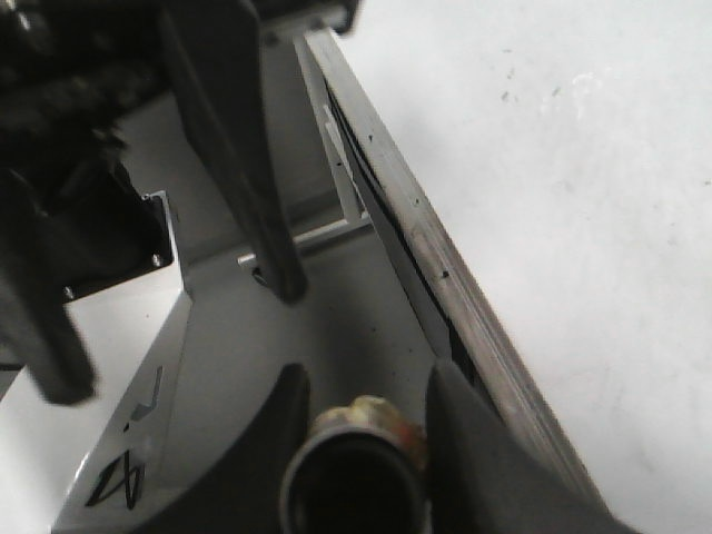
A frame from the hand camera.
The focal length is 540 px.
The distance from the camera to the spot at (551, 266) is 223 millimetres.
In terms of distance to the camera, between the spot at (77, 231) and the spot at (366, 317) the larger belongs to the spot at (366, 317).
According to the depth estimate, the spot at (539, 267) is 227 millimetres from the camera.
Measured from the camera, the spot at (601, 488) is 193 millimetres away.
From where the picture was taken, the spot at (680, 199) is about 189 millimetres away.
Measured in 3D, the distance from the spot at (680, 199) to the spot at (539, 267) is 58 millimetres.
